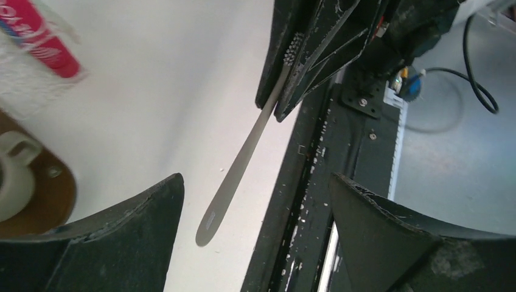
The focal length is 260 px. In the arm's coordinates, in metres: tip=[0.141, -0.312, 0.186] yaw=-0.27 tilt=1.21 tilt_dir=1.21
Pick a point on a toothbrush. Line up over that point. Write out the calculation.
Toothbrush: at (217, 208)
Spot straight below the gripper: (222, 207)
Gap right in the image ≈ -0.015 m
Gap up in the image ≈ -0.012 m
Image right, in the arm's axes = (cos(yaw), sin(yaw)) = (cos(-0.27), sin(-0.27)) = (0.964, -0.267)
Image up, in the arm's axes = (-sin(yaw), cos(yaw)) = (0.267, 0.964)
Move = gap right * image right + gap up * image up = -0.015 * (0.964, -0.267) + (-0.012) * (0.267, 0.964) = (-0.018, -0.008) m
Target = tip + move = (0.141, -0.312) + (-0.018, -0.008) = (0.123, -0.320) m
Distance to move = sqrt((-0.018)^2 + (-0.008)^2) = 0.01970 m
Lined up to begin with (within 0.02 m)? 0.01970 < 0.02, so yes
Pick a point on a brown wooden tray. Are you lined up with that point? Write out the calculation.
Brown wooden tray: at (45, 214)
Spot straight below the gripper: (222, 207)
Gap right in the image ≈ -0.170 m
Gap up in the image ≈ -0.014 m
Image right, in the arm's axes = (cos(yaw), sin(yaw)) = (cos(-0.27), sin(-0.27)) = (0.964, -0.267)
Image up, in the arm's axes = (-sin(yaw), cos(yaw)) = (0.267, 0.964)
Move = gap right * image right + gap up * image up = -0.170 * (0.964, -0.267) + (-0.014) * (0.267, 0.964) = (-0.168, 0.032) m
Target = tip + move = (0.141, -0.312) + (-0.168, 0.032) = (-0.027, -0.280) m
Distance to move = sqrt((-0.168)^2 + 0.032^2) = 0.171 m
Lined up (within 0.02 m)? 0.171 >= 0.02, so no
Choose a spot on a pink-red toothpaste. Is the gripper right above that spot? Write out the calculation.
Pink-red toothpaste: at (20, 16)
Spot straight below the gripper: (222, 207)
Gap right in the image ≈ -0.193 m
Gap up in the image ≈ 0.149 m
Image right, in the arm's axes = (cos(yaw), sin(yaw)) = (cos(-0.27), sin(-0.27)) = (0.964, -0.267)
Image up, in the arm's axes = (-sin(yaw), cos(yaw)) = (0.267, 0.964)
Move = gap right * image right + gap up * image up = -0.193 * (0.964, -0.267) + 0.149 * (0.267, 0.964) = (-0.146, 0.195) m
Target = tip + move = (0.141, -0.312) + (-0.146, 0.195) = (-0.005, -0.117) m
Distance to move = sqrt((-0.146)^2 + 0.195^2) = 0.244 m
Lined up (within 0.02 m)? 0.244 >= 0.02, so no
